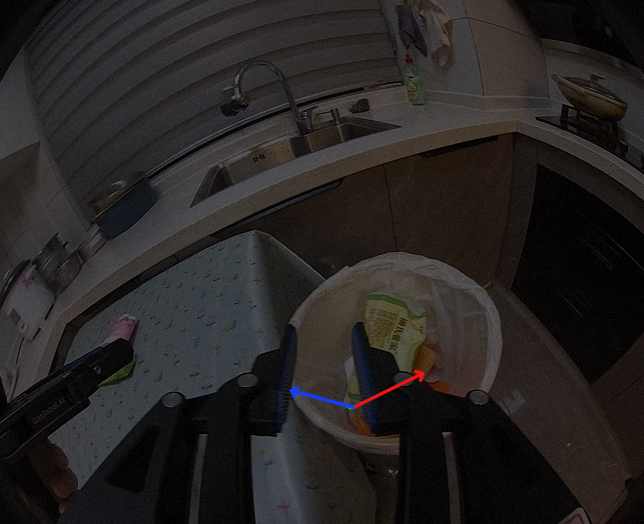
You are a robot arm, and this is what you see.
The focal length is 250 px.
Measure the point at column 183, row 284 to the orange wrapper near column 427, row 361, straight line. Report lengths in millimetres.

~455mm

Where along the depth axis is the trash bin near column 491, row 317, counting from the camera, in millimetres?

~222mm

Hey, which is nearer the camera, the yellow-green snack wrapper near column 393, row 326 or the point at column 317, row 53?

the yellow-green snack wrapper near column 393, row 326

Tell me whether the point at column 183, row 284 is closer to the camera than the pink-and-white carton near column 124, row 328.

nope

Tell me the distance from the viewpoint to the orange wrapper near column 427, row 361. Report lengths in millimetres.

~366mm

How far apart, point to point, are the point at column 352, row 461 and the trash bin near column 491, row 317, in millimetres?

~273mm

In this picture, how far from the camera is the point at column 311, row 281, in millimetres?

~590mm

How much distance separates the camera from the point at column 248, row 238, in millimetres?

~468mm

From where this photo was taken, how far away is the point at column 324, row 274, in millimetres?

~649mm

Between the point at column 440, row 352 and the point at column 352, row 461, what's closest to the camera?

the point at column 352, row 461

